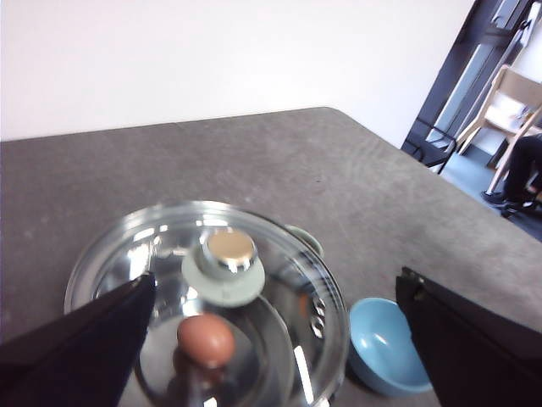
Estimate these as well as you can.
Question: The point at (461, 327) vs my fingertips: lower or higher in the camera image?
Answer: lower

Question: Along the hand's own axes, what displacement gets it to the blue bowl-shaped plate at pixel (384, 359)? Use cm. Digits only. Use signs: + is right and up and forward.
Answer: 13.5, -28.0, 27.0

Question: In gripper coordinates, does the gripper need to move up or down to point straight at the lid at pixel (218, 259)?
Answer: down

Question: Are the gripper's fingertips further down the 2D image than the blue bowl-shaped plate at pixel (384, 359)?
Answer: no

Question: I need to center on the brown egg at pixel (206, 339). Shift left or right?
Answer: left

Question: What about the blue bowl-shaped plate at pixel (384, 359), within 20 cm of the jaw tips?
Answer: no

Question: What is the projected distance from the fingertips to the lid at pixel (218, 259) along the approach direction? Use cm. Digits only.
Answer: 15.2

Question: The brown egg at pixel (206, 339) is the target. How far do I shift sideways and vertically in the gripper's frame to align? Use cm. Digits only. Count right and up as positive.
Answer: -6.7, -17.5

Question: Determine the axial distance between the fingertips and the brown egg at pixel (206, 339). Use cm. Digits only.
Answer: 18.1

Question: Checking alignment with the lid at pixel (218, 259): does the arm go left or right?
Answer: left

